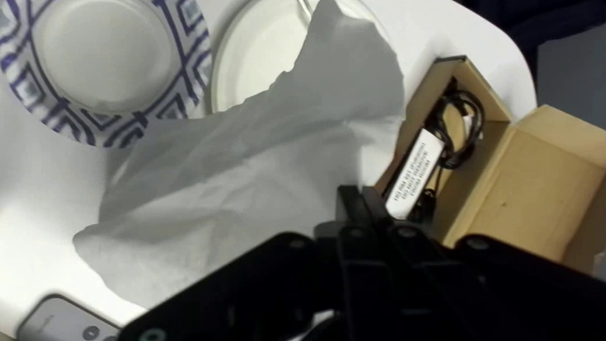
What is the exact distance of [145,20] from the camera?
0.35 m

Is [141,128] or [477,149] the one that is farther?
[477,149]

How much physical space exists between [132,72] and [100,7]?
0.05 m

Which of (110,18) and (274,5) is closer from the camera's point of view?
(110,18)

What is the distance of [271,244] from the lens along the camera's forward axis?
0.12m

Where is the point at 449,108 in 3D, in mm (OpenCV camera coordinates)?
(180, -76, 540)

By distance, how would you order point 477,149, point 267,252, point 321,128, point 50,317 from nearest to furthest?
point 267,252, point 321,128, point 50,317, point 477,149

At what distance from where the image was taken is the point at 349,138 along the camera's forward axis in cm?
18.1

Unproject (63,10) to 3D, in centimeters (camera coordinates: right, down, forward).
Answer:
(-18.2, -12.2, 31.6)

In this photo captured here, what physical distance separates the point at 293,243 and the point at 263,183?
8.0 cm

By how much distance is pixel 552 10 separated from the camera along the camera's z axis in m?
1.44

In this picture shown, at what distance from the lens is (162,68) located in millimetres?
360

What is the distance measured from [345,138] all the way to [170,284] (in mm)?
115

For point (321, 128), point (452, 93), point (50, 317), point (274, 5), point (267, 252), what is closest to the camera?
point (267, 252)

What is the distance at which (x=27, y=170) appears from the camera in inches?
12.62

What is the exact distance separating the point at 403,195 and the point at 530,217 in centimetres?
16.3

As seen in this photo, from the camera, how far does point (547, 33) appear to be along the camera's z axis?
4.787 ft

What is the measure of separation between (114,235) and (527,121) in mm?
506

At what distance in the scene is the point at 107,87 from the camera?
1.117ft

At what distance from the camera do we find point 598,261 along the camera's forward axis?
470 millimetres

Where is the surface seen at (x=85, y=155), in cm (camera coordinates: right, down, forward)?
(-17.8, -1.2, 34.1)

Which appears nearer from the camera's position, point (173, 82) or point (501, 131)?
point (173, 82)

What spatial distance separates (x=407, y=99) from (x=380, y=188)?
0.12 meters
